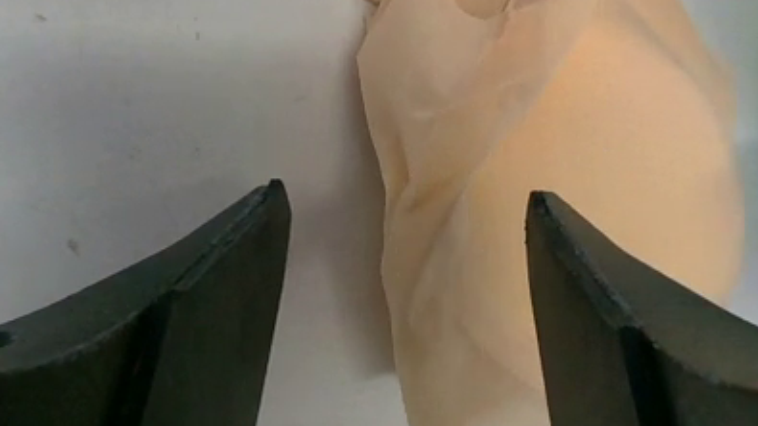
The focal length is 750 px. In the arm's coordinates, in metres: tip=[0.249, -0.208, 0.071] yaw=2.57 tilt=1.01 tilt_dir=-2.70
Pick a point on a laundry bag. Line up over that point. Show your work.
Laundry bag: at (534, 56)
Spot straight below the gripper: (264, 166)
Error right in the picture ≈ 0.053 m
Error up in the picture ≈ 0.029 m
Picture right, in the arm's axes = (cos(yaw), sin(yaw)) = (cos(2.57), sin(2.57)) = (-0.841, 0.541)
Picture up, in the arm's axes = (-sin(yaw), cos(yaw)) = (-0.541, -0.841)
Move = error right × picture right + error up × picture up = 0.053 × (-0.841, 0.541) + 0.029 × (-0.541, -0.841) = (-0.060, 0.004) m
New position = tip + move = (0.249, -0.208) + (-0.060, 0.004) = (0.189, -0.204) m
Distance to move = √((-0.060)² + 0.004²) = 0.060 m
Lined up before moving (within 0.02 m)? 0.060 ≥ 0.02, so no
